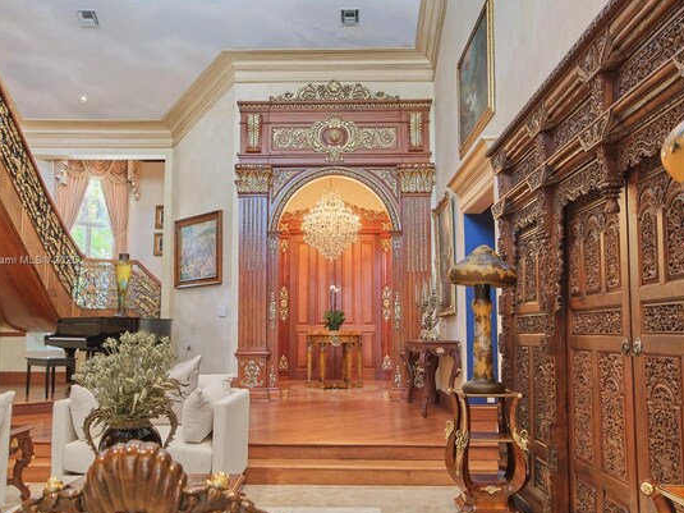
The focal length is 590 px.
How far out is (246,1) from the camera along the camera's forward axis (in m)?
7.85

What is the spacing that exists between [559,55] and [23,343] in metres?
9.32

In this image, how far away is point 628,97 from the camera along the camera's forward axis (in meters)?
2.67

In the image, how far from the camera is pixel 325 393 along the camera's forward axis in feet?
29.7

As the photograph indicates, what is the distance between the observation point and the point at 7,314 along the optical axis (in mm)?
9298

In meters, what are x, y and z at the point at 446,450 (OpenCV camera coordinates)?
(0.72, 1.34, 4.12)

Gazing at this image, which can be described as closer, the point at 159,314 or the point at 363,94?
the point at 363,94

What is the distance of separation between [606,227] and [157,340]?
6773 millimetres

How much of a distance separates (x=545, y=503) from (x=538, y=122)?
7.74ft

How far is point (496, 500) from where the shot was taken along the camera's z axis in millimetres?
3956

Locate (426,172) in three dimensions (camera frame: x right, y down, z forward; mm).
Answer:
(1246, -1249, 8842)

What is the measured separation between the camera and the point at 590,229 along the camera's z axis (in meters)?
3.40

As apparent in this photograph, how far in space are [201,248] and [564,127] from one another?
264 inches

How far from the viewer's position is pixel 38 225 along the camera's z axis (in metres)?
8.09

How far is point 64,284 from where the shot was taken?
8953 millimetres

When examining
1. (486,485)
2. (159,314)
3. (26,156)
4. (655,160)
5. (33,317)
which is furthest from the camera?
(159,314)

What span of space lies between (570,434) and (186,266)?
7138mm

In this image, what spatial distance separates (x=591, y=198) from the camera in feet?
11.0

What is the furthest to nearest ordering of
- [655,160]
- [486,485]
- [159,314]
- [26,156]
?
[159,314], [26,156], [486,485], [655,160]

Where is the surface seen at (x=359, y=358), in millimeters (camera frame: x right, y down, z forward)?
(307, 1770, 10267)

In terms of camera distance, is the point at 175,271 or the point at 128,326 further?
the point at 175,271

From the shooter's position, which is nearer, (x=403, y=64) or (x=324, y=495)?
(x=324, y=495)

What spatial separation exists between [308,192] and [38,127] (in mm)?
4971
